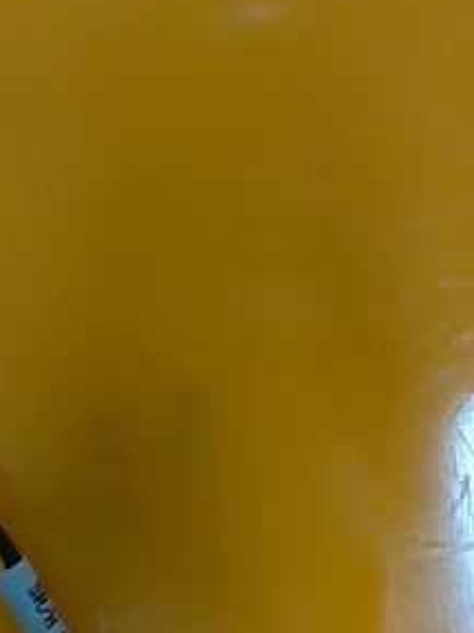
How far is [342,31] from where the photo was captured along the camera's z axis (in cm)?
9.5

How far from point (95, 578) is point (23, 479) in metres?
0.017

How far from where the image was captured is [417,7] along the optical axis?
9.5cm

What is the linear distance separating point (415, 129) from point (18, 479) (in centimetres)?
6.3

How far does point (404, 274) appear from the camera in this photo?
0.103m

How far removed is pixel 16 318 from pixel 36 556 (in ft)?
0.105

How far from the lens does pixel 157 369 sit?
10.4 cm

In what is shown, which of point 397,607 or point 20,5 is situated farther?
point 397,607

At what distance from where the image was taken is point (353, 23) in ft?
0.311

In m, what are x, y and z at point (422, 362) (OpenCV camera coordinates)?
(0.022, 0.006, 0.106)

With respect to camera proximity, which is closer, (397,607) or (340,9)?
(340,9)

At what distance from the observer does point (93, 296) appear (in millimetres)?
102

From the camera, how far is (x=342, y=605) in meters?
0.114

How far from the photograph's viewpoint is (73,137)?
0.317 feet

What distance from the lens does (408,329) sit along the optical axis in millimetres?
104

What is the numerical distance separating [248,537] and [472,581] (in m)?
0.030

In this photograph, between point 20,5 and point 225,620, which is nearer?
point 20,5

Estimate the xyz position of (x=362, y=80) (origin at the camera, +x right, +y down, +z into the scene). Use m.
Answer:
(0.014, -0.026, 0.096)

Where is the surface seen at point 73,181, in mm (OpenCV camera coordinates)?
(-19, -15, 98)
